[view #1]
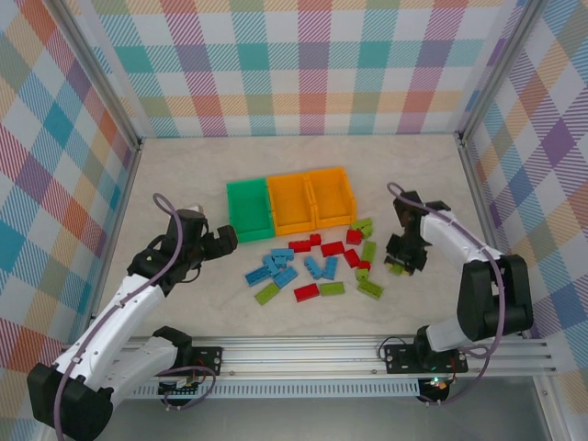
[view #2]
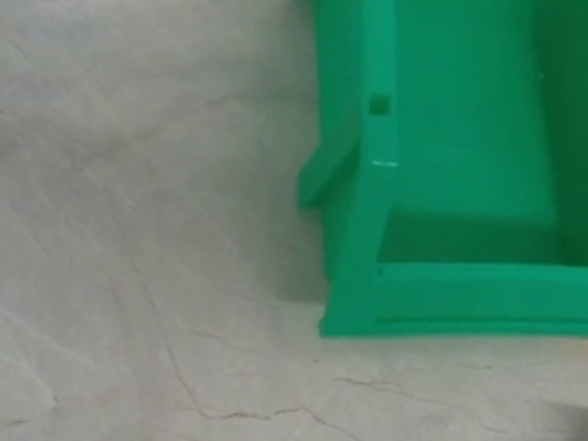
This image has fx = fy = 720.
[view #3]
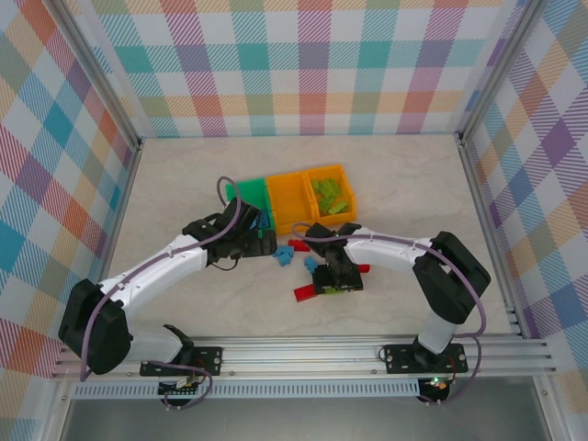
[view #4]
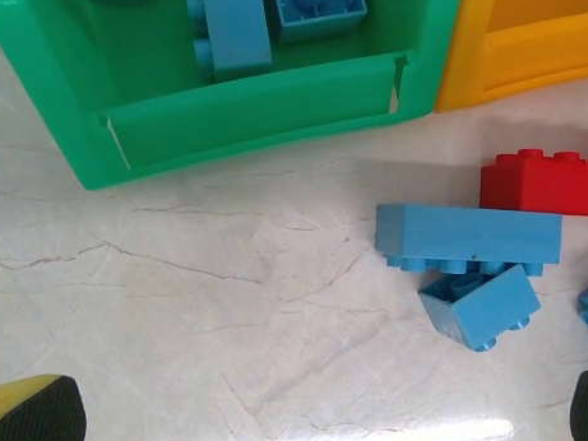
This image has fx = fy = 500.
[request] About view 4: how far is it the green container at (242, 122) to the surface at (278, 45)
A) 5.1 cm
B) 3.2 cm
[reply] A
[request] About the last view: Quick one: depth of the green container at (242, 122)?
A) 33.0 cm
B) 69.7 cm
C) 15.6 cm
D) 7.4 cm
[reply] C
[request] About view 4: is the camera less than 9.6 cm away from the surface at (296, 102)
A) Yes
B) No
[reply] B
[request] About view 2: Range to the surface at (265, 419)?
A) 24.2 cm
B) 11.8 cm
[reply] A
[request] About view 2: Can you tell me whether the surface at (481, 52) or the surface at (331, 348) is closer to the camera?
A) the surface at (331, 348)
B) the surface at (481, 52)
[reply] A
